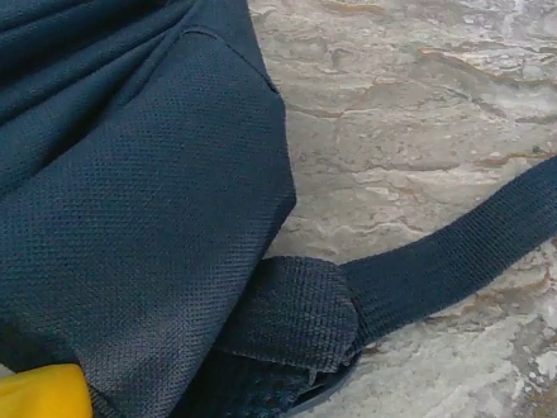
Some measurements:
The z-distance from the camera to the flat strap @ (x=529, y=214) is 14.5cm.
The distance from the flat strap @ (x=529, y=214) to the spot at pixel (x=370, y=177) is 5.2cm.
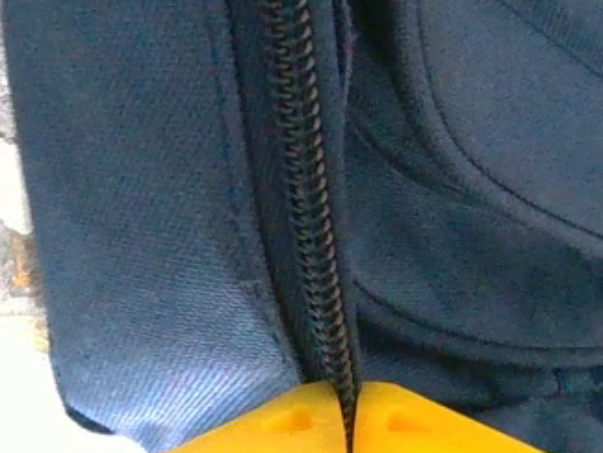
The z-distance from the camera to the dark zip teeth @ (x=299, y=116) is 8.8cm.
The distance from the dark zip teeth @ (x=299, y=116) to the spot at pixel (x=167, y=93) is 2.0cm.
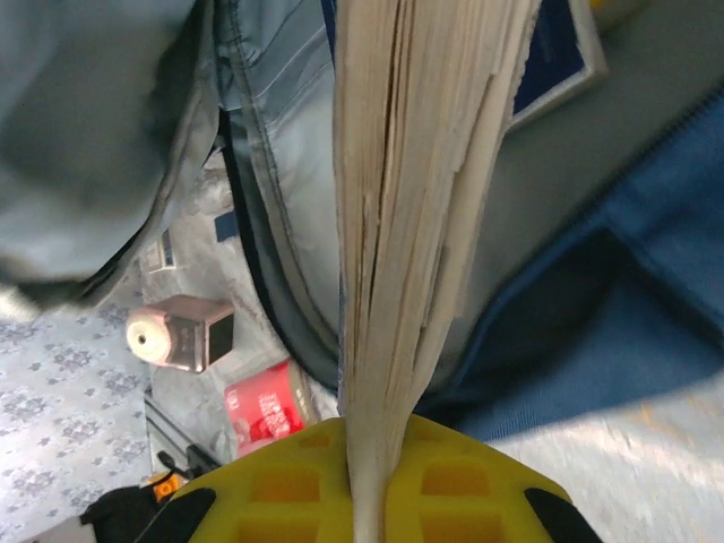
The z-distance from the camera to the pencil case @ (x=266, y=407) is 40.3cm.
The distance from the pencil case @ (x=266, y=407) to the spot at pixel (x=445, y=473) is 35.8cm.
